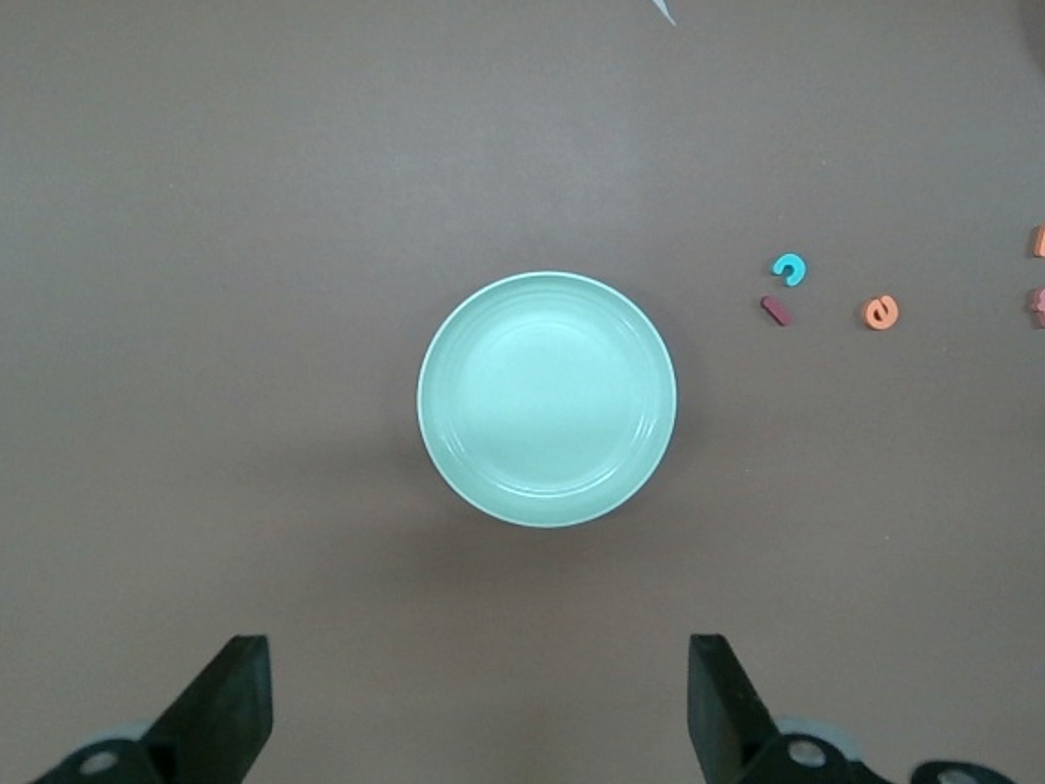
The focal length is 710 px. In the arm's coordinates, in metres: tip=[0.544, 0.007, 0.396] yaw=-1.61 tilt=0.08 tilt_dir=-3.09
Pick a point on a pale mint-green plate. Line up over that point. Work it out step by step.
Pale mint-green plate: at (547, 379)
Where the gripper would land: (509, 377)
Offset right in the picture: about 0.029 m
Offset up in the picture: about -0.002 m
Picture right, in the arm's axes = (cos(yaw), sin(yaw)) = (cos(-1.61), sin(-1.61)) = (-0.039, -0.999)
Picture up, in the arm's axes = (-sin(yaw), cos(yaw)) = (0.999, -0.039)
Move = offset right * picture right + offset up * picture up = 0.029 * (-0.039, -0.999) + (-0.002) * (0.999, -0.039) = (-0.003, -0.029) m
Goal = tip + move = (0.544, 0.007) + (-0.003, -0.029) = (0.541, -0.022) m
Distance to move = sqrt((-0.003)^2 + (-0.029)^2) = 0.029 m
Lined up already (within 0.02 m)? 0.029 >= 0.02, so no
